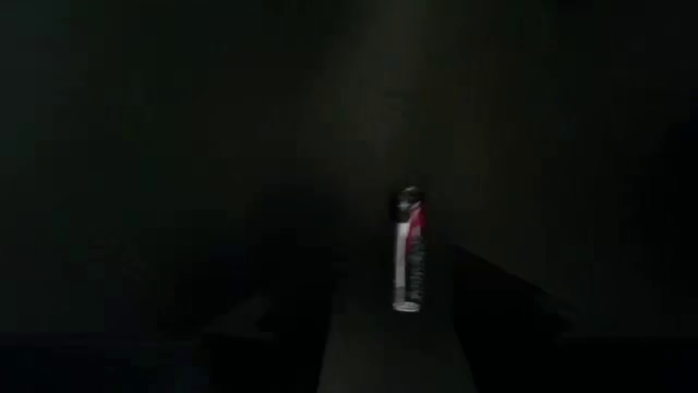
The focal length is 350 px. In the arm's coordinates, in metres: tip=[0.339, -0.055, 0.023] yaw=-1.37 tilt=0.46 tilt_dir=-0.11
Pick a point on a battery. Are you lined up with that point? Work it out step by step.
Battery: at (410, 251)
Going straight down, the gripper lands at: (369, 256)
Error right in the picture ≈ 0.015 m
Error up in the picture ≈ 0.001 m
Picture right, in the arm's axes = (cos(yaw), sin(yaw)) = (cos(-1.37), sin(-1.37)) = (0.199, -0.980)
Picture up, in the arm's axes = (-sin(yaw), cos(yaw)) = (0.980, 0.199)
Move = error right × picture right + error up × picture up = 0.015 × (0.199, -0.980) + 0.001 × (0.980, 0.199) = (0.004, -0.015) m
Goal = tip + move = (0.339, -0.055) + (0.004, -0.015) = (0.343, -0.070) m
Length of the move = √(0.004² + (-0.015)²) = 0.016 m
Lined up (within 0.02 m)? 0.016 < 0.02, so yes
